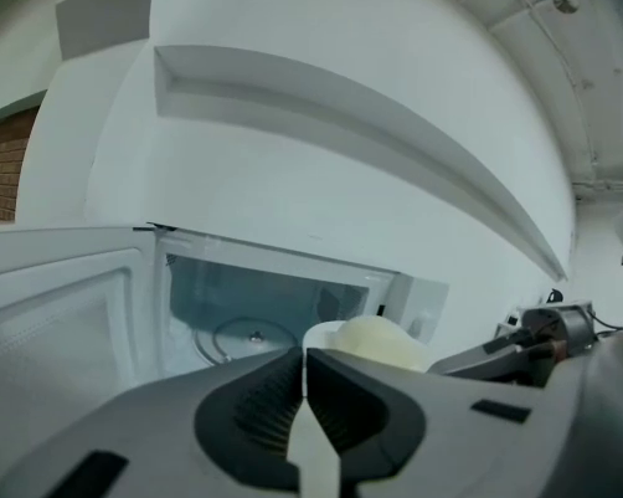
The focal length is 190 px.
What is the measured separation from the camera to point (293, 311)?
49.3cm

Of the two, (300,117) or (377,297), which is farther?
(300,117)

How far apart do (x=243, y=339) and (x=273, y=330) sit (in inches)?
3.10

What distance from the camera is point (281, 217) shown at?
55.1 cm

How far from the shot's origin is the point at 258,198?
529 mm

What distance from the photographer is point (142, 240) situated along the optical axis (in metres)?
0.149

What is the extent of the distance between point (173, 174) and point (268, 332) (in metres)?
0.517

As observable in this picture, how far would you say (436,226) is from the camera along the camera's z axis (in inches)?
27.94

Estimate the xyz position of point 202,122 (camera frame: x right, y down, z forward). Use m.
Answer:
(-0.325, -0.388, 0.460)

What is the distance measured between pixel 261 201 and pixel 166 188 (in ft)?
0.946

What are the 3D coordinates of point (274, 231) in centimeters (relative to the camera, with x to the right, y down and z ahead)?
(-10.9, -5.2, 54.9)

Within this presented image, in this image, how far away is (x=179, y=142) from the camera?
44.9cm

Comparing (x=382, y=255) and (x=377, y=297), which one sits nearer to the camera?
(x=377, y=297)

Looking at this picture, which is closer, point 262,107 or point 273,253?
point 273,253

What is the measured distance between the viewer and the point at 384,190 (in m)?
0.628

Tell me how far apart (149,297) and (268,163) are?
0.474 metres

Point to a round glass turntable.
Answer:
[236,338]

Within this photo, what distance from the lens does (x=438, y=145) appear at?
57.5 cm
